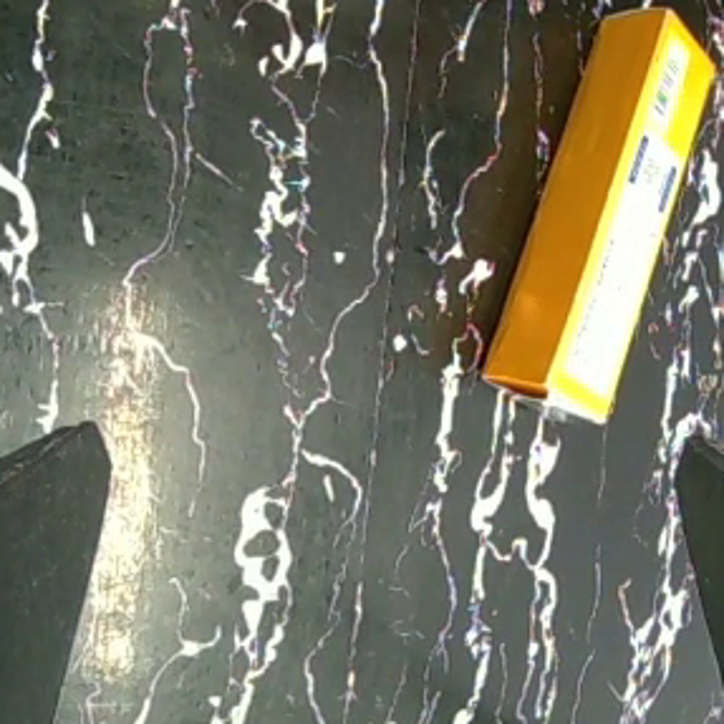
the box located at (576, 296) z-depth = 0.417 metres
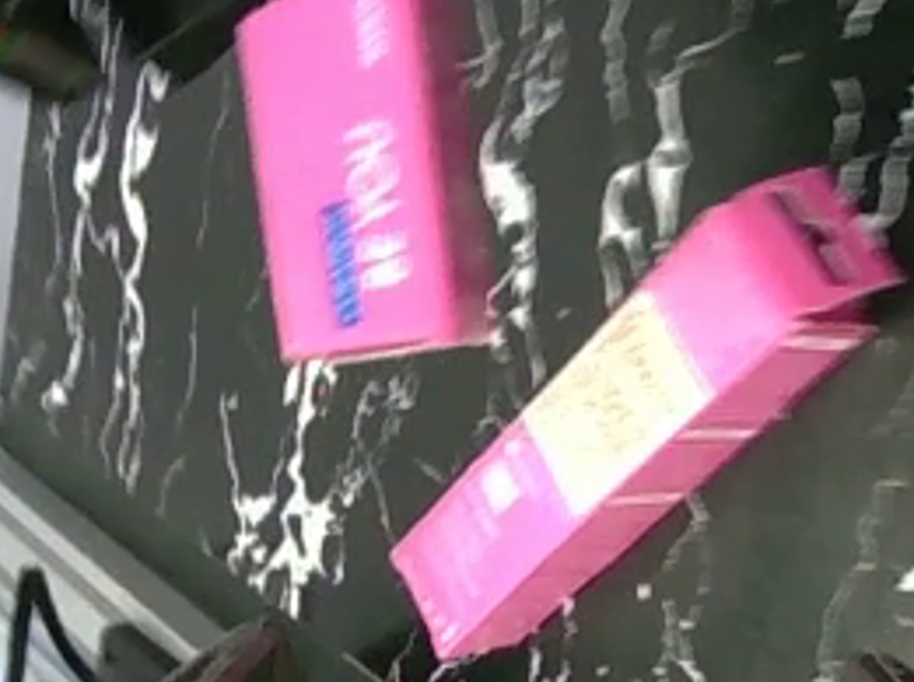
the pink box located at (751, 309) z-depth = 0.321 metres
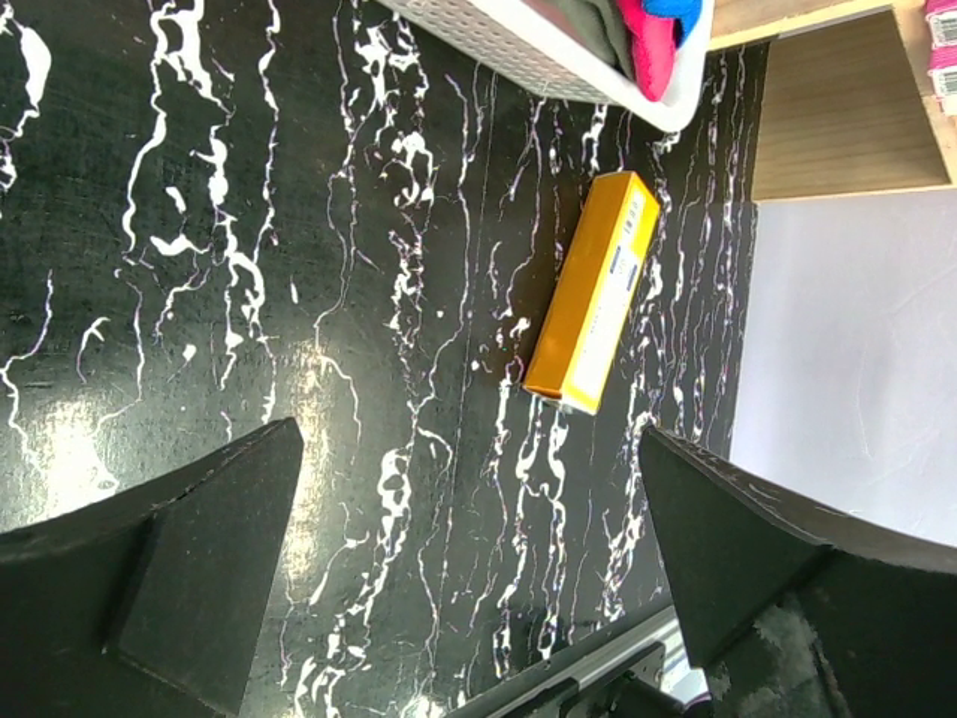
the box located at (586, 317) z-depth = 0.425 metres
